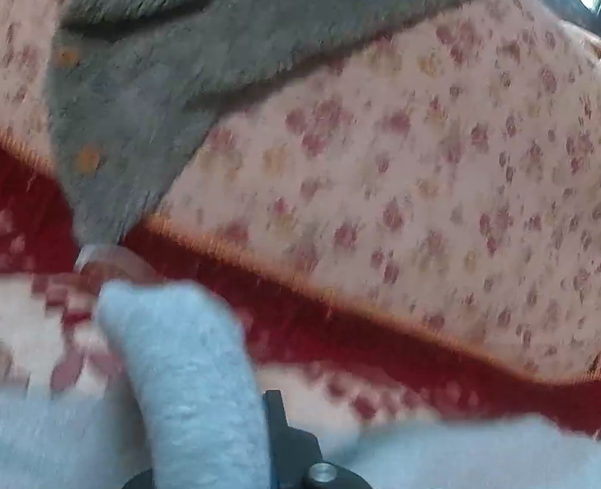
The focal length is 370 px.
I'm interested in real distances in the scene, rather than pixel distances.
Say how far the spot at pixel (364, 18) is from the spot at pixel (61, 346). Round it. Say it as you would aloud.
Forty-two centimetres
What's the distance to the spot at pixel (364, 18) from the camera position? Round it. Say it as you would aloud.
Thirty-three centimetres
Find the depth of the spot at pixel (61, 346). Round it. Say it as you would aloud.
Twenty-three centimetres
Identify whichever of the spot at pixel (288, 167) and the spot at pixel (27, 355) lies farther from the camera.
The spot at pixel (288, 167)
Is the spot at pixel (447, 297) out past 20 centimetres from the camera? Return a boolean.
True
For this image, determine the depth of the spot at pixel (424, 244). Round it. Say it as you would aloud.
Forty-one centimetres
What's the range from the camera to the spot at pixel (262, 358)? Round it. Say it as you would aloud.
Thirty-two centimetres
